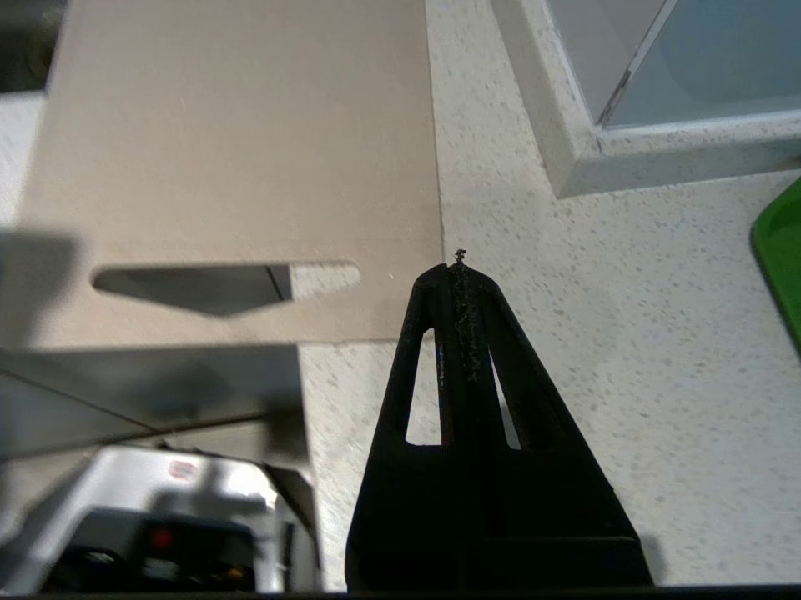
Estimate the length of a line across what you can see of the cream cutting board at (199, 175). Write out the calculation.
Actual size: about 24.9 cm
Edge pixels: (27, 175), (436, 175)
Size in pixels = 436 - 27 = 409 px
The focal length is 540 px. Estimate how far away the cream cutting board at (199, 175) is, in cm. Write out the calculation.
Depth = focal length * actual size / size in pixels = 540 * 24.9 / 409 = 32.9 cm
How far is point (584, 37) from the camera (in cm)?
29.4
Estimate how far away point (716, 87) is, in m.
0.286
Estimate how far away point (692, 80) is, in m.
0.277
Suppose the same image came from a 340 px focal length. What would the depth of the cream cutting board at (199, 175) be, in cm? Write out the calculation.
Depth = focal length * actual size / size in pixels = 340 * 24.9 / 409 = 20.7 cm
